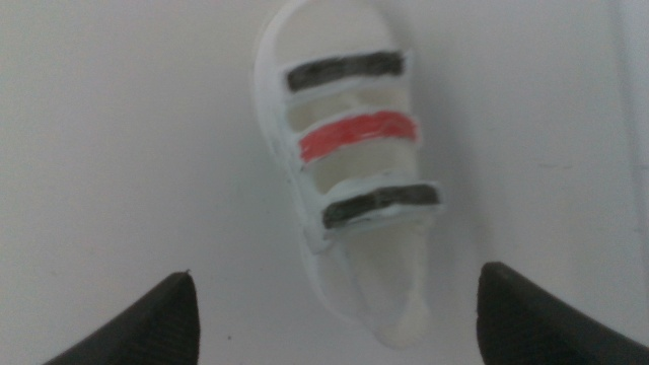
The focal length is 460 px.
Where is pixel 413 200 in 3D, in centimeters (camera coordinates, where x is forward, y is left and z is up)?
(14.9, -2.7, -0.5)

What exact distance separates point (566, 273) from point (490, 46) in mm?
123

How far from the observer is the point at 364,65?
0.153 metres

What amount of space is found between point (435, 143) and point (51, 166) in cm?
15.1

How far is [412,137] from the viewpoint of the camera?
15.5 centimetres

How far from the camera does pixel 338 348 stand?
0.703 ft

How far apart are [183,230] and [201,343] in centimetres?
5.2

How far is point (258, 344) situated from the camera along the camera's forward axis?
20.4cm

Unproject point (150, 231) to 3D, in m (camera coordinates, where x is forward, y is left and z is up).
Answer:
(0.180, 0.070, -0.018)

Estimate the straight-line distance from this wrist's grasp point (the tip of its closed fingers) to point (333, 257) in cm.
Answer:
6.0

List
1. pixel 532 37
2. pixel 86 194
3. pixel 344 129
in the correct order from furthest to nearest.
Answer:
pixel 532 37 → pixel 86 194 → pixel 344 129

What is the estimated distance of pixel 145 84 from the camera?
0.168 metres

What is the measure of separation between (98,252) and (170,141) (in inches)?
2.03

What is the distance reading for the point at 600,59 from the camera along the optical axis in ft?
0.691

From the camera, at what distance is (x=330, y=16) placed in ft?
0.542

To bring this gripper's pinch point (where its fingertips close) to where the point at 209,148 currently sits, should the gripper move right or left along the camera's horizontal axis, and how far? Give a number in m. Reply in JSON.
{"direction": "left", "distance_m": 0.050}

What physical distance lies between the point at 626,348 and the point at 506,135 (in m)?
0.144

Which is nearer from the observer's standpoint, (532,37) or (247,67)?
(247,67)

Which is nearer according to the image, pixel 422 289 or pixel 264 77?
pixel 264 77

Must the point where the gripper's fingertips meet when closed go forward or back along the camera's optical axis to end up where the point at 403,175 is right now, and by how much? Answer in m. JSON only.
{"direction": "forward", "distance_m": 0.032}

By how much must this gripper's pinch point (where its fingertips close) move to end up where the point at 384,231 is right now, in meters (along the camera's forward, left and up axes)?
(0.039, -0.015, 0.012)

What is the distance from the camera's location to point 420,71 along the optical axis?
0.625ft

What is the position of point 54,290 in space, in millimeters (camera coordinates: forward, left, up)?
(177, 106, -41)

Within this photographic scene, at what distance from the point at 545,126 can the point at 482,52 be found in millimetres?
48

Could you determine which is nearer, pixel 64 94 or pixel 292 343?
pixel 64 94

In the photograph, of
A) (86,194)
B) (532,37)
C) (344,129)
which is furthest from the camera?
(532,37)

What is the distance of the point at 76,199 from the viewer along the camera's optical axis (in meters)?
0.171
